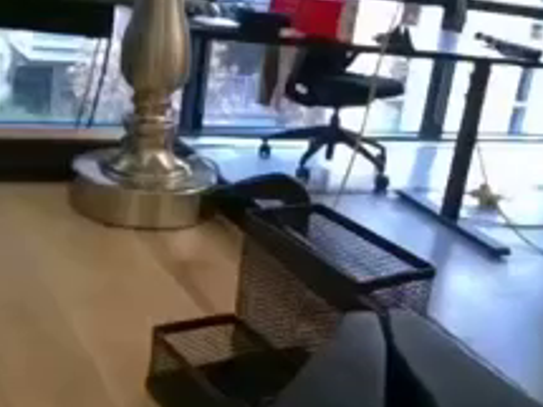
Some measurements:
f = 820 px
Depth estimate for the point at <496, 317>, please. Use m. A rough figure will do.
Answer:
2.66m.
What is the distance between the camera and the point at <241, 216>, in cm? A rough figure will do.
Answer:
73cm.
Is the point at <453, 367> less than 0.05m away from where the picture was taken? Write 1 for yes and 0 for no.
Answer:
0
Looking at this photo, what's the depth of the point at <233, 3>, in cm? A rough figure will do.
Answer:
281cm.
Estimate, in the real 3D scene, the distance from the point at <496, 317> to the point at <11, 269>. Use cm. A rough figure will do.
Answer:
230cm.
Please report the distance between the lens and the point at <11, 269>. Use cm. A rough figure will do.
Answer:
58cm.
